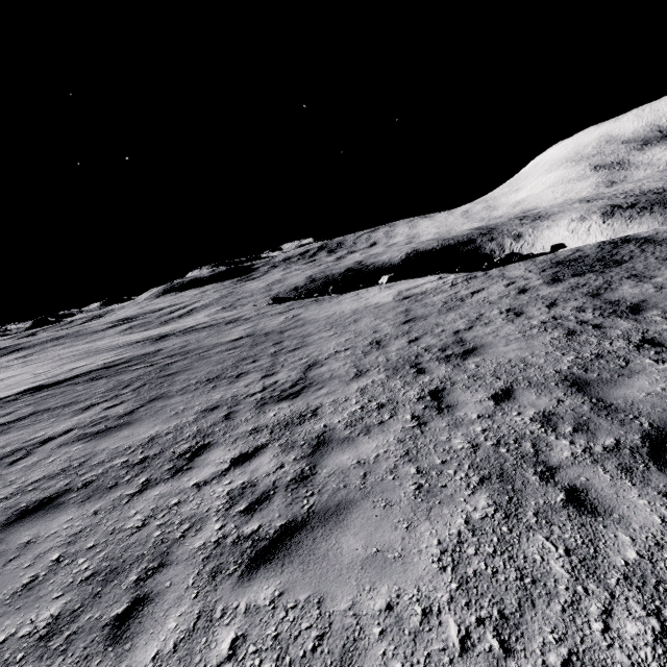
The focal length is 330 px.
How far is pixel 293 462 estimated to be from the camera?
4.65 metres

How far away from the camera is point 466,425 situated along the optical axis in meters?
4.69

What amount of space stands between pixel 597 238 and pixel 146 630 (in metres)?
97.3

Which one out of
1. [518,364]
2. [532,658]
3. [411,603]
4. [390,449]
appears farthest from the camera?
[518,364]

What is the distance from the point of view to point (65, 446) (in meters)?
6.70

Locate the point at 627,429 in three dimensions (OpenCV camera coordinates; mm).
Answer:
(3502, 1147, 3967)

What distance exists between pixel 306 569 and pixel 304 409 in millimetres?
3553

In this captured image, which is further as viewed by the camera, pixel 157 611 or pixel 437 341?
pixel 437 341

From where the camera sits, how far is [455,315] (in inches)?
435

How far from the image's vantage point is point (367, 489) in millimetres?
3809

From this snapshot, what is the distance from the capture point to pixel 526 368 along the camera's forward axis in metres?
6.16

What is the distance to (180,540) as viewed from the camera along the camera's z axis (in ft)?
11.7

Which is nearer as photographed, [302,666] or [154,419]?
[302,666]

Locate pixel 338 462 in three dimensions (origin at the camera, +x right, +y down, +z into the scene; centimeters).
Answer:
(6, 171, 442)

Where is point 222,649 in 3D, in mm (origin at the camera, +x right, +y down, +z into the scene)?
(-800, 2280, 2404)

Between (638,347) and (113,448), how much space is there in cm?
979

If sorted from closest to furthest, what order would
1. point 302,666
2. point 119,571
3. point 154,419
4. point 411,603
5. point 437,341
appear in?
1. point 302,666
2. point 411,603
3. point 119,571
4. point 154,419
5. point 437,341

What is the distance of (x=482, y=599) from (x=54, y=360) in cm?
2630

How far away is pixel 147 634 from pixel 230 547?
0.86 m

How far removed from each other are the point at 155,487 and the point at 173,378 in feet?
20.5

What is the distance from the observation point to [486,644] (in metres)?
2.13

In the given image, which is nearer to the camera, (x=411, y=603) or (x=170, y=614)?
(x=411, y=603)

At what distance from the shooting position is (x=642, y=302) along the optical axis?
8.07 meters
